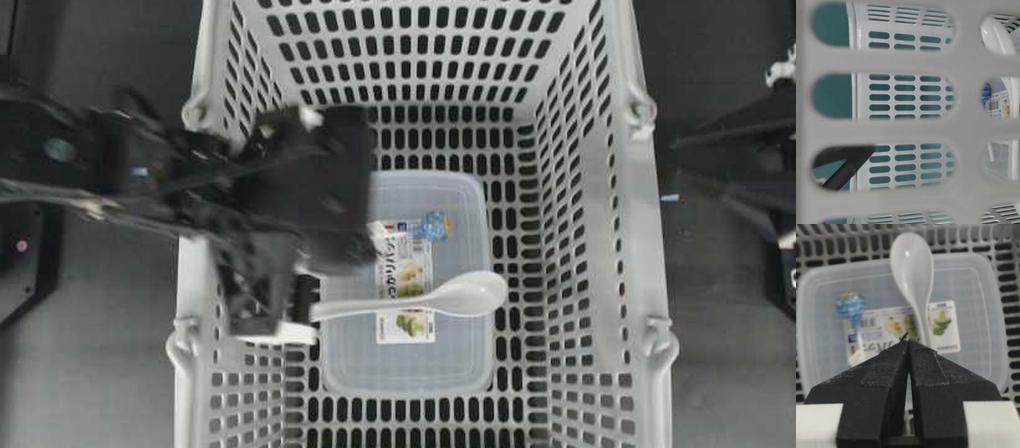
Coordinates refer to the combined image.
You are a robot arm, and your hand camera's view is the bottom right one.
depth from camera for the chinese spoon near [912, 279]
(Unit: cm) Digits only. 29.7
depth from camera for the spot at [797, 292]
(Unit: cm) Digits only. 30.6
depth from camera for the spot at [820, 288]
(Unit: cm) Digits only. 31.0
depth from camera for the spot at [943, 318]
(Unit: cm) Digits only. 30.4
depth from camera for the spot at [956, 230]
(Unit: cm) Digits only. 35.7
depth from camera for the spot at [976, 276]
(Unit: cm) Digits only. 31.1
